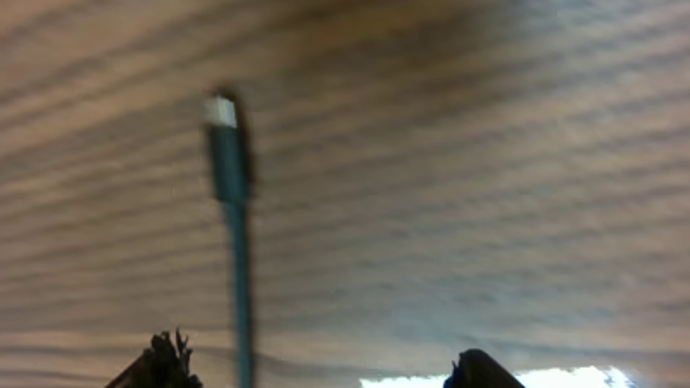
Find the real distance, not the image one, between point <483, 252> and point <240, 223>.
Measured point to point, point <483, 252> and point <240, 223> are 2.6 inches apart.
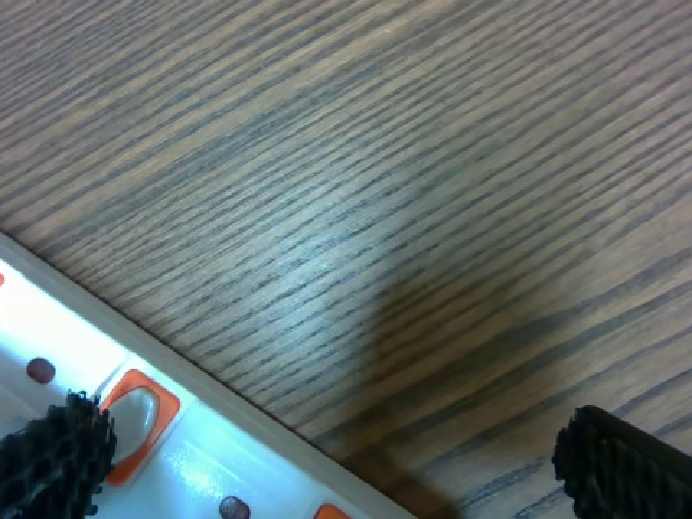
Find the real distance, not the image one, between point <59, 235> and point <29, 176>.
Measured point to point, point <59, 235> and point <29, 176> are 0.8 inches apart.
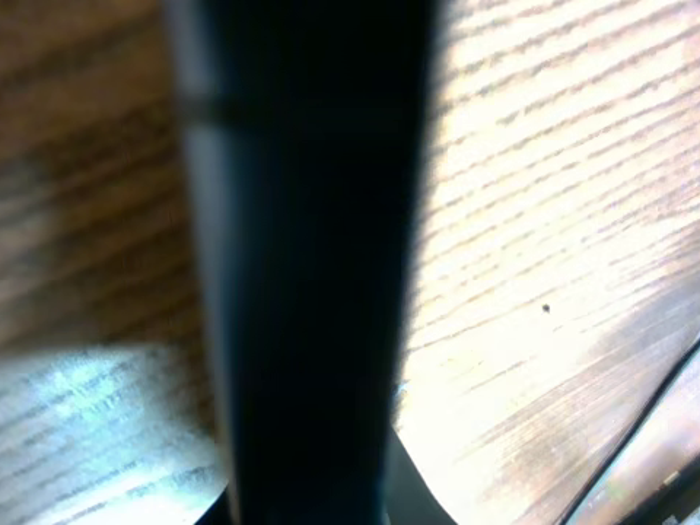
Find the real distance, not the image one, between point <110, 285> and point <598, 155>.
Measured point to point, point <110, 285> and point <598, 155> are 5.3 inches apart.
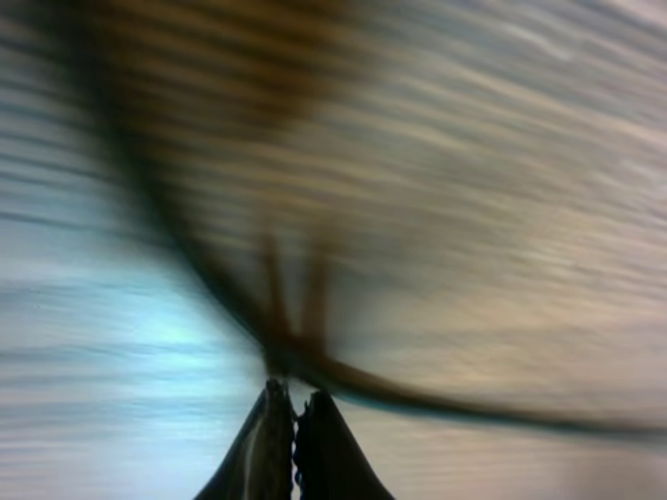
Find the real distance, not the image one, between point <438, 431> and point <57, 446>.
Measured point to point, point <438, 431> and point <57, 446> are 3.9 inches apart.
